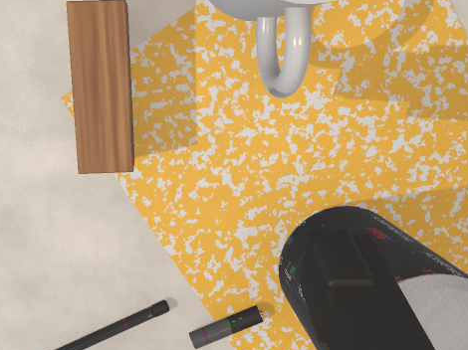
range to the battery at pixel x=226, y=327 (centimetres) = 32.2
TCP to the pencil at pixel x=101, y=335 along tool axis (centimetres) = 12.6
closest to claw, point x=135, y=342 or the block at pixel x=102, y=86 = block at pixel x=102, y=86
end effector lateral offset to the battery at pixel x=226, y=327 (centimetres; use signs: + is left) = -4.6
